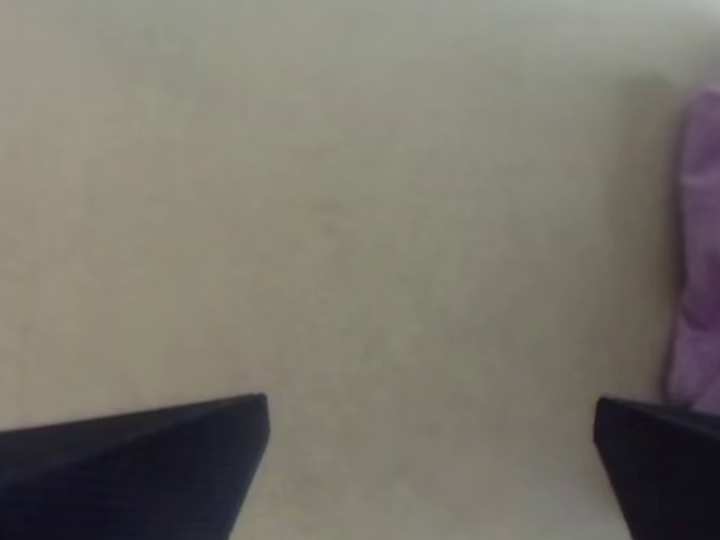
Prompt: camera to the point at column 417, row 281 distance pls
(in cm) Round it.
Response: 22 centimetres

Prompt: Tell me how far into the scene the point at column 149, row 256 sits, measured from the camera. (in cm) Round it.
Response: 22 centimetres

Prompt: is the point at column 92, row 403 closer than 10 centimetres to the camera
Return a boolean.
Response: False

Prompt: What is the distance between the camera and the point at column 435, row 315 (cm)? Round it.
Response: 21 centimetres

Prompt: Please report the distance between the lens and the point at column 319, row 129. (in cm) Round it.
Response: 23 centimetres

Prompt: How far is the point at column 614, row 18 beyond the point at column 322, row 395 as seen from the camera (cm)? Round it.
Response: 4 centimetres

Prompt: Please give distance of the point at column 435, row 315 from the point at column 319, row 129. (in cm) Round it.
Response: 9 centimetres

